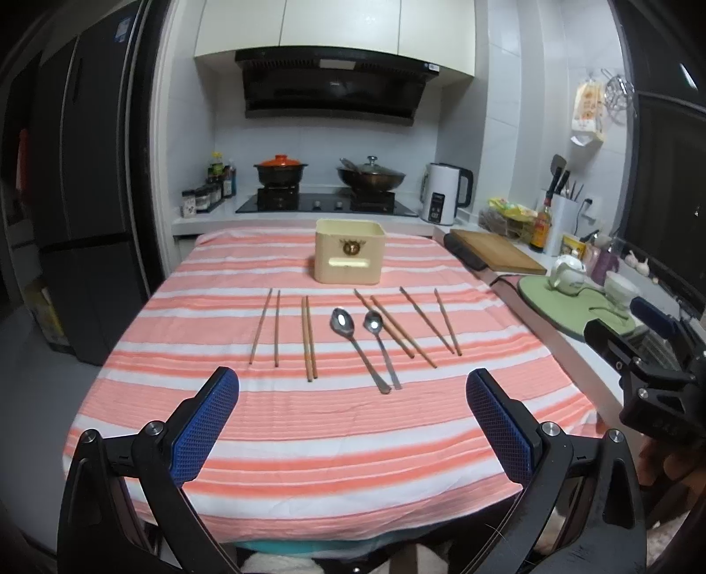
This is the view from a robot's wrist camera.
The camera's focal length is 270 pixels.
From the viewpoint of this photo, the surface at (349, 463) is 26.6 cm away.
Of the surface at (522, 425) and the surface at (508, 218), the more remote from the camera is the surface at (508, 218).
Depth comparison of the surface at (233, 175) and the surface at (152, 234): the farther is the surface at (233, 175).
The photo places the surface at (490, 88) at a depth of 80.4 cm.
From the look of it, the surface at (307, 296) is 58.5 cm from the camera.
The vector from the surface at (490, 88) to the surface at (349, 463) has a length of 133.1 cm.
